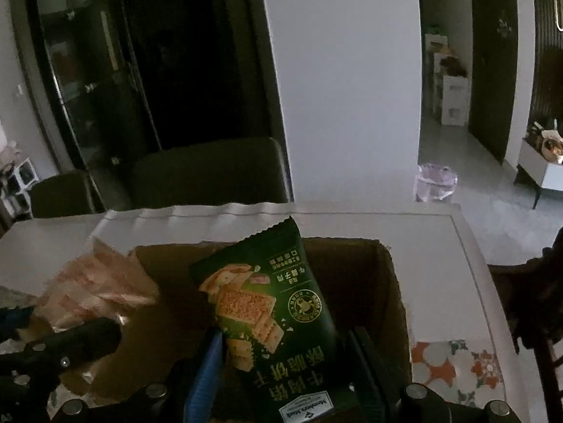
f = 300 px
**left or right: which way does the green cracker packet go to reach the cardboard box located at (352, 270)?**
right

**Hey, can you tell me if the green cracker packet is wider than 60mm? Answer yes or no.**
no

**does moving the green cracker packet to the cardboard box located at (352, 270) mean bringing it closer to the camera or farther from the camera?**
farther

